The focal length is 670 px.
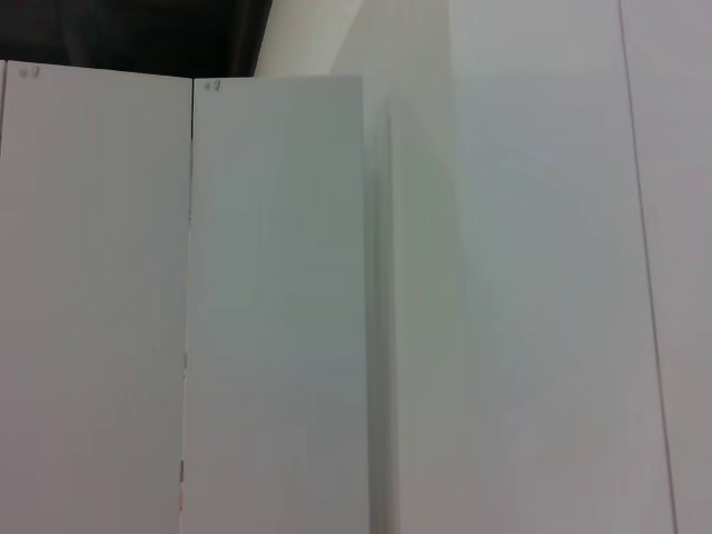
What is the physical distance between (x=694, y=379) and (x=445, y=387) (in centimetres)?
46.2

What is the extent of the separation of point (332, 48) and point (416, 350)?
900 millimetres

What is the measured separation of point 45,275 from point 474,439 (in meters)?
0.852

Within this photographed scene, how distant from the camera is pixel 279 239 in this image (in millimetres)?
1286

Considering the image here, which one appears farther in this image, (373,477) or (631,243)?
(373,477)

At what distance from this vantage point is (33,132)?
1.284 m

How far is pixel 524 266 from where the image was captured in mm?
745

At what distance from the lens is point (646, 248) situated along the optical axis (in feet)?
1.860

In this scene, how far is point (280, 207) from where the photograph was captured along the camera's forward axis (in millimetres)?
1299

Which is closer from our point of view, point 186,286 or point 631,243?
point 631,243

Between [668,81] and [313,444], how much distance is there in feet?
2.909

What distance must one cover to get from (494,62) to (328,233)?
55.1 centimetres

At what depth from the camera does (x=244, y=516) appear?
3.903 ft

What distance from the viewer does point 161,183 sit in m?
1.304

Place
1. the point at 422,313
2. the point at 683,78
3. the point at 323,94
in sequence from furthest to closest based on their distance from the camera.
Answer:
the point at 323,94 → the point at 422,313 → the point at 683,78

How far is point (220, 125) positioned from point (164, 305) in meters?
0.370

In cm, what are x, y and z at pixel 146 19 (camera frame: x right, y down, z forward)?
(-112.8, -129.8, 353.2)

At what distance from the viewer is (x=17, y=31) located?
3.570 meters

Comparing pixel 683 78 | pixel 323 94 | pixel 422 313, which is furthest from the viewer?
pixel 323 94

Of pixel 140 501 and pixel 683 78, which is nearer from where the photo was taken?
pixel 683 78

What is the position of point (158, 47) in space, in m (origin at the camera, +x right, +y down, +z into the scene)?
(-1.107, -1.199, 3.669)

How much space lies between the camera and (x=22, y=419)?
120.4 centimetres

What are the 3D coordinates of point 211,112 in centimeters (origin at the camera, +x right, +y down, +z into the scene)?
(-30.0, -30.9, 133.8)
